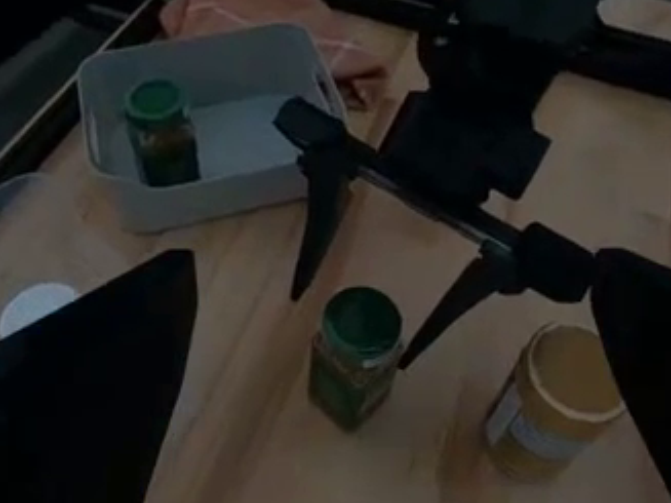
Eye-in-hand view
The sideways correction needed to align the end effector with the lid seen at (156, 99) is 14 cm to the left.
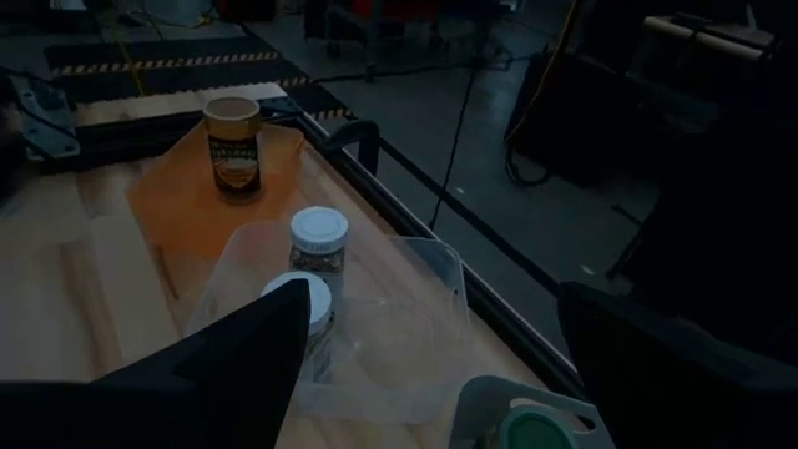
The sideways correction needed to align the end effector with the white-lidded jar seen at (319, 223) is 8 cm to the left.
